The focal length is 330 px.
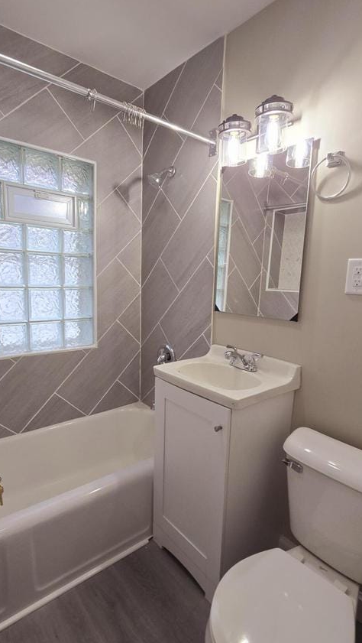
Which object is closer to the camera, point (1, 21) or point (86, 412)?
point (1, 21)

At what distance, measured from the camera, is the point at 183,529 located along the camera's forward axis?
1.50 metres

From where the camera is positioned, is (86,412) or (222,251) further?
(86,412)

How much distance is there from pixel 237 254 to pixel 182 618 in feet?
5.28

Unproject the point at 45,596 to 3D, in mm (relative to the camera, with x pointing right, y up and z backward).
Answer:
(-568, -1150, -1370)

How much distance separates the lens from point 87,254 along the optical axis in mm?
2171

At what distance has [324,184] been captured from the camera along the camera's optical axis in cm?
135

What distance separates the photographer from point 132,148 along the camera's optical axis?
224cm

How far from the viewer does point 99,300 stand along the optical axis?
87.4 inches

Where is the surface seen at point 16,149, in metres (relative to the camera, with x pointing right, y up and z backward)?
(-0.91, 0.95, -1.84)

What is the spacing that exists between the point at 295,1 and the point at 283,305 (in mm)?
1243

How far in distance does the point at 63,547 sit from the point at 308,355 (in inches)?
52.1

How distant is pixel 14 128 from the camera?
1.77m

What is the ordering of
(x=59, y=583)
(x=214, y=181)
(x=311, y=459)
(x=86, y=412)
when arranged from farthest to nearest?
(x=86, y=412) > (x=214, y=181) > (x=59, y=583) > (x=311, y=459)

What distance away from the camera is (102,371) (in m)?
2.30

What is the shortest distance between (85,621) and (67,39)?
107 inches

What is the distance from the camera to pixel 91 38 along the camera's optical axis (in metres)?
1.75

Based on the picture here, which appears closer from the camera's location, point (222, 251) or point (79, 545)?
point (79, 545)

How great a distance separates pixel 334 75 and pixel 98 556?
2.26m

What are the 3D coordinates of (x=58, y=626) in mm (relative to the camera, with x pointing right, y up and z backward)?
(-477, -1184, -1272)

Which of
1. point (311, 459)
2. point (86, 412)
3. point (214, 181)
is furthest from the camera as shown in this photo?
point (86, 412)

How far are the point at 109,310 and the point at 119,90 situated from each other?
1400mm

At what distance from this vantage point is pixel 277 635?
2.78ft
